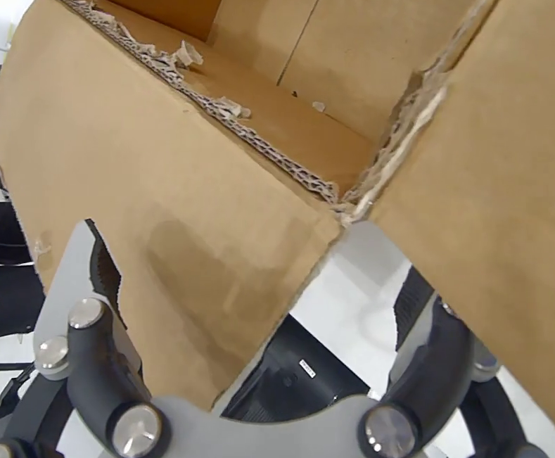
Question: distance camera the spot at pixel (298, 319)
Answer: 330 mm.

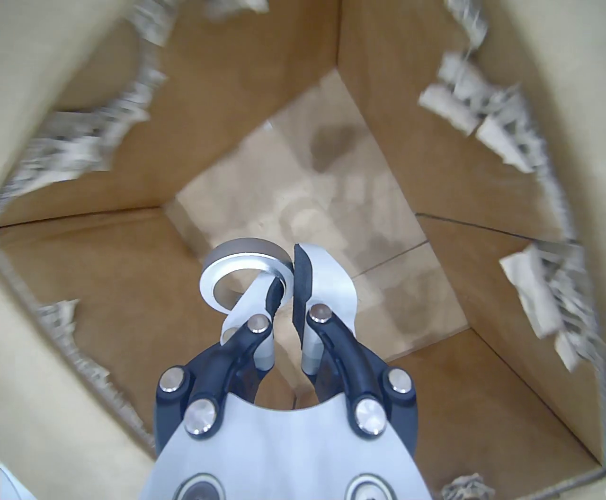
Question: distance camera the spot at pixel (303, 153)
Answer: 220 mm.

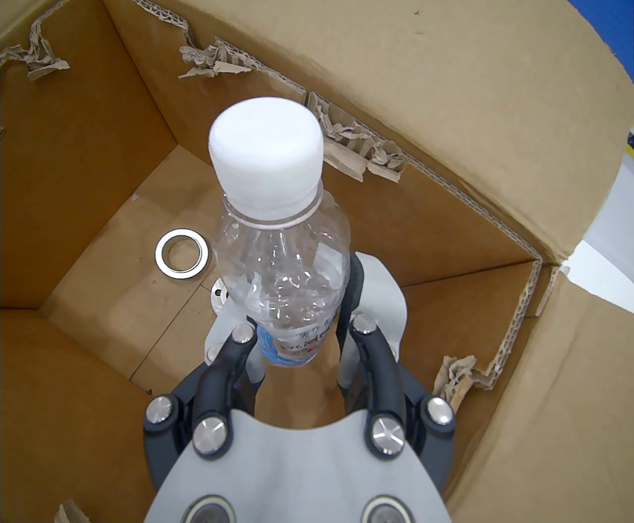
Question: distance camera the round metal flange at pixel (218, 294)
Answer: 241 mm.

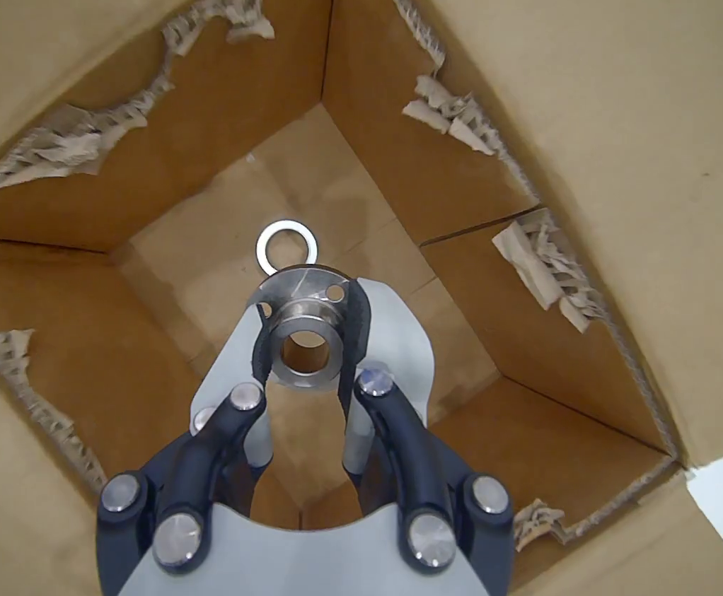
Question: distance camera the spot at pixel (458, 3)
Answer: 135 mm.

